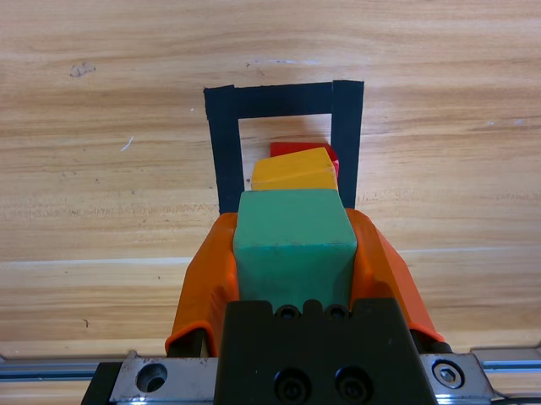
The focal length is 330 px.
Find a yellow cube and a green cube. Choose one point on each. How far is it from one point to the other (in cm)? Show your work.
Yellow cube: at (307, 169), depth ~ 16.7 cm
Green cube: at (296, 240), depth ~ 11.6 cm
Offset in the image plane ~ 3.2 cm
Depth offset = 16.7 - 11.6 = 5.1 cm
Total distance = sqrt(offset in the image plane**2 + depth offset**2) = sqrt(3.2**2 + 5.1**2) = 6.0 cm
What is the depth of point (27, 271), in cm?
28.1
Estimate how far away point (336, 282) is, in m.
0.122
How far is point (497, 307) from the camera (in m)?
0.291
